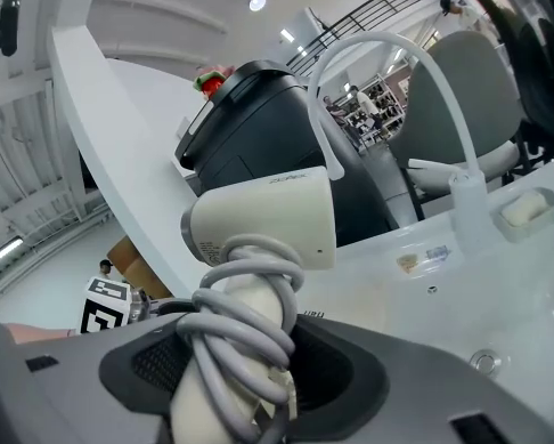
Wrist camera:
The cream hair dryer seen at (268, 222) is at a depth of 9.9 cm.
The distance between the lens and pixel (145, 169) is 46.9 cm.
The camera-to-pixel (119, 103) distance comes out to 43.9 cm.
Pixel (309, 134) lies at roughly 45.7 cm from the camera.
